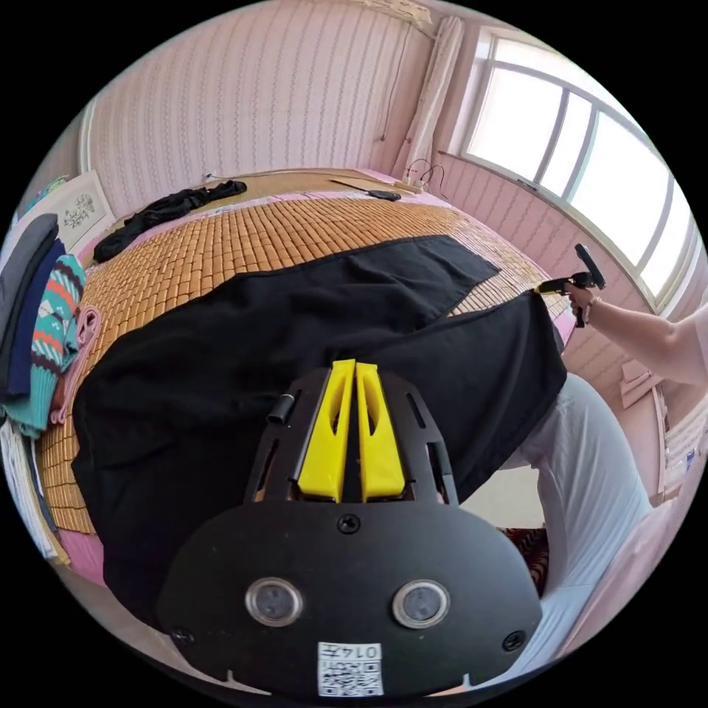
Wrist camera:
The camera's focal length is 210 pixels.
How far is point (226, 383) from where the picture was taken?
Depth: 223 millimeters.
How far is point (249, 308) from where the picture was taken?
Depth: 290 millimeters.
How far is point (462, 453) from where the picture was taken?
Depth: 230 millimeters.
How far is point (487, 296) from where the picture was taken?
Depth: 481 millimeters.
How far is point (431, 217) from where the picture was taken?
Depth: 819 millimeters.
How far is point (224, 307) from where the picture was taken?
Depth: 296 millimeters.
